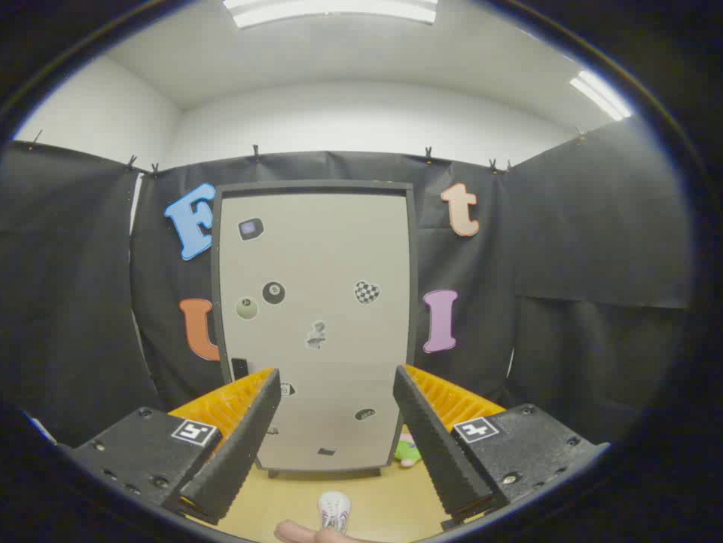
Can you tell me whether point (384, 397) or point (520, 311) is closer to the camera? From the camera's viewpoint, the closer of point (384, 397) and point (520, 311) is point (384, 397).
Can you tell me whether point (248, 365) or point (432, 143) is closer to the camera? From the camera's viewpoint, the closer of point (248, 365) and point (432, 143) is point (248, 365).
Can you tell me whether point (207, 340) or point (445, 161) is closer to the camera? From the camera's viewpoint, the closer of point (207, 340) and point (445, 161) is point (207, 340).
Camera distance of point (422, 115), in mm? Seen from the camera, point (422, 115) lies at a depth of 1161 millimeters.
How far is point (520, 311) to point (207, 340), in mm? Point (520, 311) and point (207, 340) sit about 1466 millimeters from each other.
